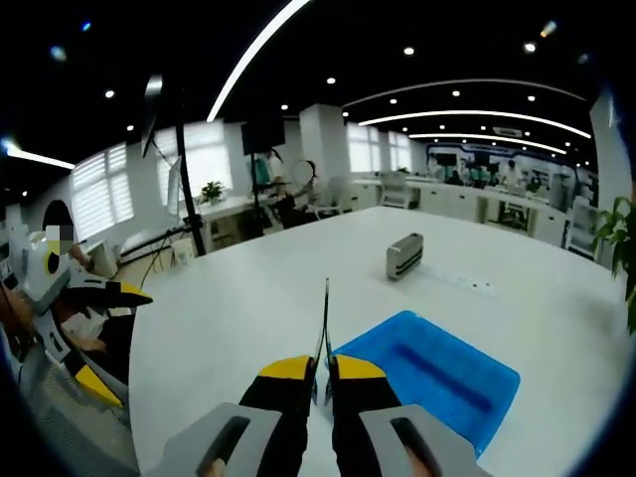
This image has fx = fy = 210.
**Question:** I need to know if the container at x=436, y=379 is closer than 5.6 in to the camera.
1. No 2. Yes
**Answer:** 1

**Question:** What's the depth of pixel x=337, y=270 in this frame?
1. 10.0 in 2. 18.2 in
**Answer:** 2

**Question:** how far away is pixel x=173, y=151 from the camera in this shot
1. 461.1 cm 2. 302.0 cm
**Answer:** 2

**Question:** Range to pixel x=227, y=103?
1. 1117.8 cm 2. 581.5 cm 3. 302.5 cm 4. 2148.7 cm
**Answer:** 3

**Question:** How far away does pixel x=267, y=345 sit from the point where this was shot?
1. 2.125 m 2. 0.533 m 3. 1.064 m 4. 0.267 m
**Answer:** 4

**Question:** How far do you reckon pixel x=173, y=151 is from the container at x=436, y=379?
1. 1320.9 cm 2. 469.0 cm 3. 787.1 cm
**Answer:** 2

